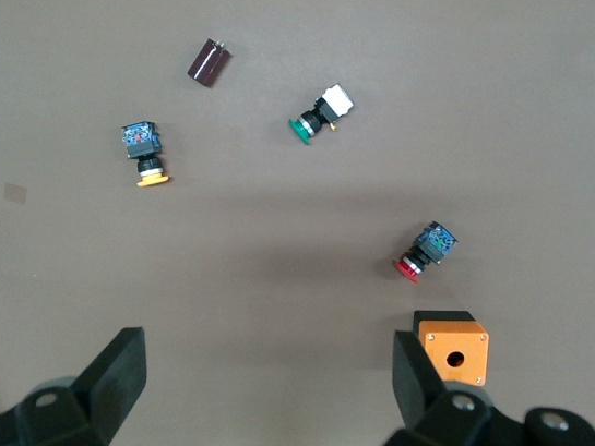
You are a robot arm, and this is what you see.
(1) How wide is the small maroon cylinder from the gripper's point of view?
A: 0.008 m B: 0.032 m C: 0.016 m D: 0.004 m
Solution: B
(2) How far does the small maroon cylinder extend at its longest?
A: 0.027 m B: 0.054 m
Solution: B
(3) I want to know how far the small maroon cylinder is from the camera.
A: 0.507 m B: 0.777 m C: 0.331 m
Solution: A
